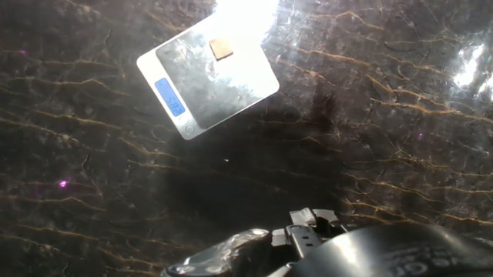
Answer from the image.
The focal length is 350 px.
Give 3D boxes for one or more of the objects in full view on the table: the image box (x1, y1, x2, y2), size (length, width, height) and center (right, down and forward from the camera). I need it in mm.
silver digital scale: [137, 13, 280, 140], [127, 105, 22], [-41, -70, 388] mm

